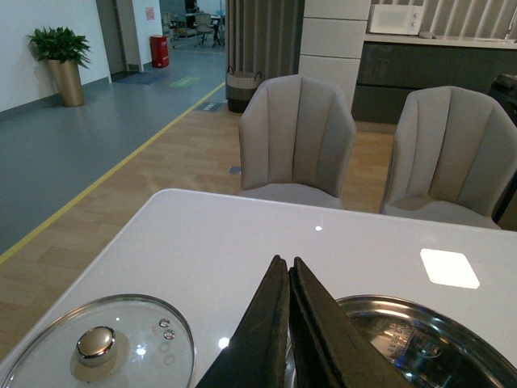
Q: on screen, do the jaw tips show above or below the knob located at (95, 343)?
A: above
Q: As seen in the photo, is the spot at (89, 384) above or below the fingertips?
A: below
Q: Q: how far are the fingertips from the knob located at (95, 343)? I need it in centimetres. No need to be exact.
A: approximately 40 centimetres
